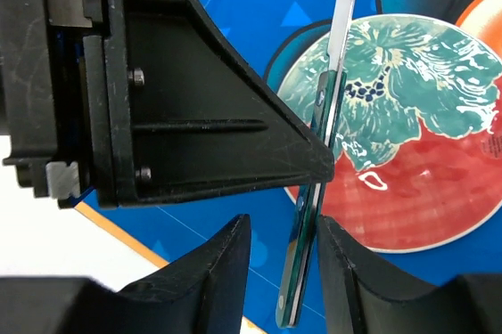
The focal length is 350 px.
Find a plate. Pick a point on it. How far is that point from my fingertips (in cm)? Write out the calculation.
Where the fingertips would meet: pixel (282, 222), depth ≈ 14.9 cm
Plate: pixel (431, 142), depth ≈ 31.3 cm
Ahead = object depth - fingertip depth = 31.3 - 14.9 = 16.4 cm
Right of the fingertips ≈ 13.3 cm
Down from the fingertips ≈ -4.8 cm
Straight-line distance = √(ahead² + right² + down²) = √(16.4² + 13.3² + (-4.8)²) = 21.7 cm
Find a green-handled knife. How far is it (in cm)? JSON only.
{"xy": [332, 80], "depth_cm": 14.6}
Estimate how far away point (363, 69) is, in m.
0.334
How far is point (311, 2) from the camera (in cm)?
37.0
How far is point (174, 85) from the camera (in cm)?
11.5
